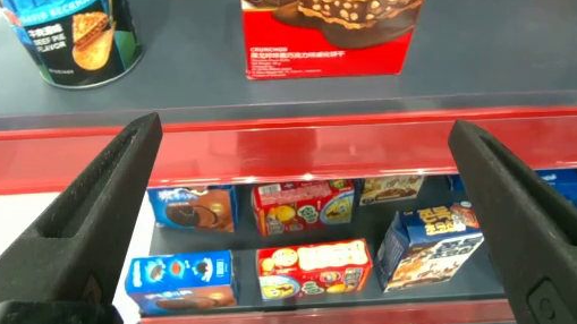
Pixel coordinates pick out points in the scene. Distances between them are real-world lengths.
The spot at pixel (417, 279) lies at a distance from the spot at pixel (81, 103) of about 17.8 inches.
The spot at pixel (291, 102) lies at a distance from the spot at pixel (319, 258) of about 12.0 inches.
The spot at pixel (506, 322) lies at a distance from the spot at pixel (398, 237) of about 9.9 inches.
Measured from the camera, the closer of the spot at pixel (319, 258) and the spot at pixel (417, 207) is the spot at pixel (319, 258).
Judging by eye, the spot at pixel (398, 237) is 17.5 inches from the camera.
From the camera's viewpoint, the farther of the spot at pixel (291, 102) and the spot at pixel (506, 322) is the spot at pixel (506, 322).
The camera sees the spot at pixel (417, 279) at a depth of 19.7 inches.
